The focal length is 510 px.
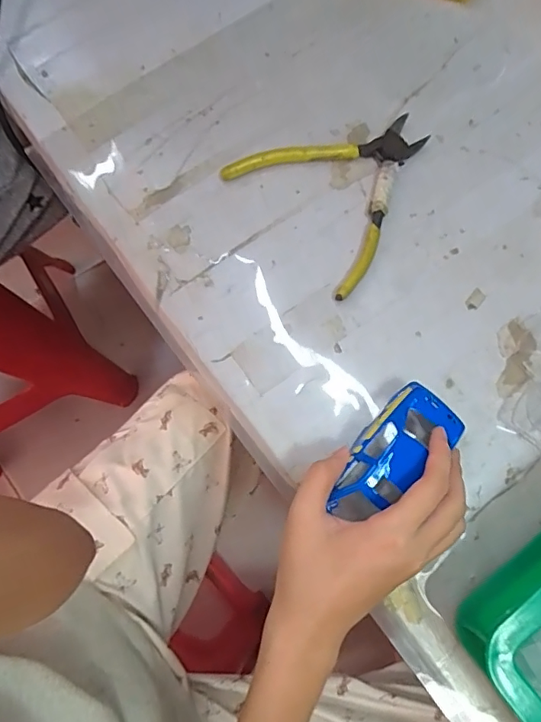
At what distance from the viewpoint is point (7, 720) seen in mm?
322

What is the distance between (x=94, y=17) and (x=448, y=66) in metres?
0.285

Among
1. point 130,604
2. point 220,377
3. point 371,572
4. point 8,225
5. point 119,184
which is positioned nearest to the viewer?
point 371,572

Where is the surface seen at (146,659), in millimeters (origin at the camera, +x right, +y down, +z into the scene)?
(-110, 277, 462)

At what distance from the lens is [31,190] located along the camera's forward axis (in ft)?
1.948

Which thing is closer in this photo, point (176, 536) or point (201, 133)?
point (201, 133)

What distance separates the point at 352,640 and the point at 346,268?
17.92 inches

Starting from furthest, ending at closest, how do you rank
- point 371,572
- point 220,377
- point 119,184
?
point 119,184 → point 220,377 → point 371,572

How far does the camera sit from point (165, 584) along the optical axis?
53.1 cm

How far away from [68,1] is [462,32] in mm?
320

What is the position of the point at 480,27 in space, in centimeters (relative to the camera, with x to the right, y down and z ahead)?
(17.9, -27.4, 42.5)

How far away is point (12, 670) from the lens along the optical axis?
330 millimetres

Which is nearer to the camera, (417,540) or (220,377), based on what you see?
(417,540)

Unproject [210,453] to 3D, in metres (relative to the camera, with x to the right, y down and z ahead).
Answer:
(-0.059, 0.104, 0.551)

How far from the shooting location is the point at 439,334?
35.6 cm

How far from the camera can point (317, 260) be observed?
0.378m

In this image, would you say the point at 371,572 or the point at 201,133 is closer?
the point at 371,572

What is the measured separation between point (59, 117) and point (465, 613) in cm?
45.3

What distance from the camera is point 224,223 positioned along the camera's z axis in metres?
0.388

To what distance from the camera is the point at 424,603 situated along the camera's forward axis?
0.309 meters

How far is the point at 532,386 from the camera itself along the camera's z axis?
336 mm

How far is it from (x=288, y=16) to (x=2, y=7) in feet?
0.748

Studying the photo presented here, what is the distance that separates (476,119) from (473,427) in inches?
9.80
